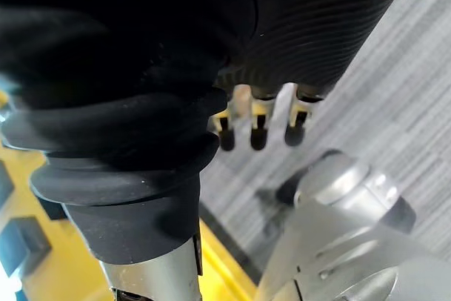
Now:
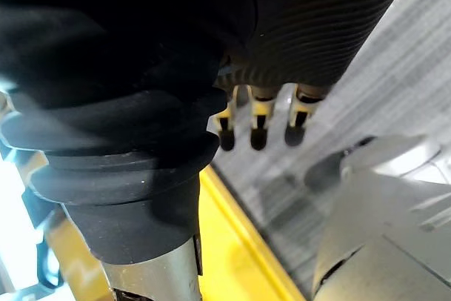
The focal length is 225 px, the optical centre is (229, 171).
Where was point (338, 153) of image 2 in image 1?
[305, 168]
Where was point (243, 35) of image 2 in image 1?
on the gripper
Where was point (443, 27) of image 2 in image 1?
[384, 44]
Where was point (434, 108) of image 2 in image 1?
[385, 119]
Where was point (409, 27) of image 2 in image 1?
hidden
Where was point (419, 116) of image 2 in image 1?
[373, 127]
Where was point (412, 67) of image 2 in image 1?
[360, 83]
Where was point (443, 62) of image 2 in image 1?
[387, 76]
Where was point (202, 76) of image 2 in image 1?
on the gripper
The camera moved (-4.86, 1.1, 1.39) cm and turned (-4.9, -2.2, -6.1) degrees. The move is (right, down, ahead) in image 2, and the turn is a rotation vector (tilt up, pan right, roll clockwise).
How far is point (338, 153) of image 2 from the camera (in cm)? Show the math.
Same point in image 1: (305, 168)
Lens distortion: small
Without the rotation = (305, 168) rotated by (4.9, 2.2, 6.1) degrees = (316, 157)
Parallax in x = 316 - 338 = -22 px
Pixels from centre = 316 - 229 = 87 px
Depth = (focal length * move right - pixels from centre * move ahead) / parallax = (225 * (-4.86) - 87 * 1.39) / (-22) = (-1093.5 - 120.93) / (-22) = -1214.43 / (-22) = 55.2 cm
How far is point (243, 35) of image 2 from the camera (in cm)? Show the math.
Same point in image 1: it moves with the camera, so can't triangulate
Depth ~ 6.2 cm
